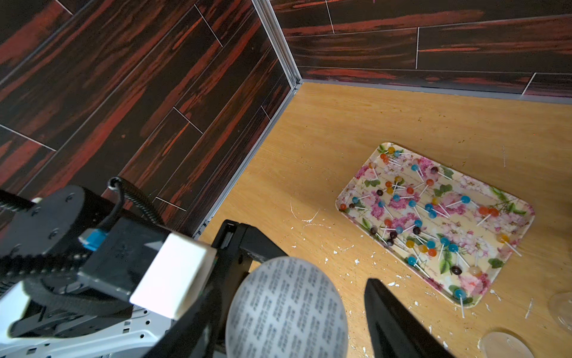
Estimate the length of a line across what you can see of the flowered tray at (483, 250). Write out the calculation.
Actual size ≈ 21.3 cm
Edges: (400, 259), (464, 174)
Apparent size = sqrt((464 - 400)^2 + (259 - 174)^2) = 106 px
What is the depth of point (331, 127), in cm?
63.9
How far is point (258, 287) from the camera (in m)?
0.094
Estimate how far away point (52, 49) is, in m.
0.381
